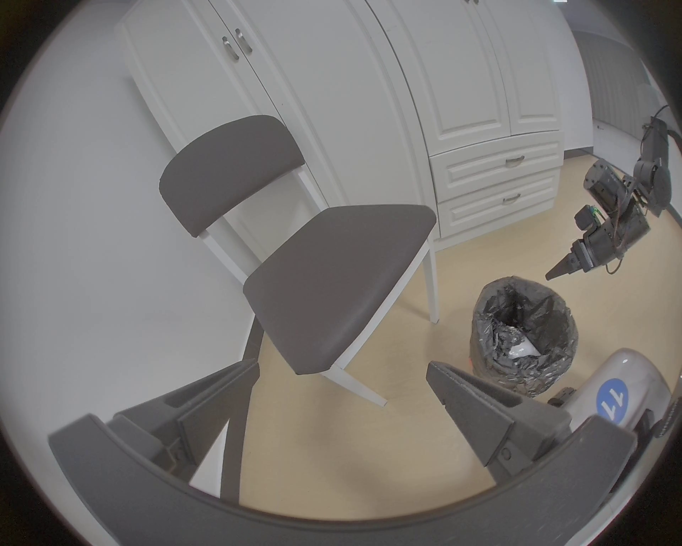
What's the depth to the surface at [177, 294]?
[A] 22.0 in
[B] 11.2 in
[A]
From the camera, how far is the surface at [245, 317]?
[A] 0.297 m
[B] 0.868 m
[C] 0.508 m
[B]
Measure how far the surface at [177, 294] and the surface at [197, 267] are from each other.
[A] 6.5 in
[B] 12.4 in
[A]
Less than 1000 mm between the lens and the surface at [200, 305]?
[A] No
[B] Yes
[B]
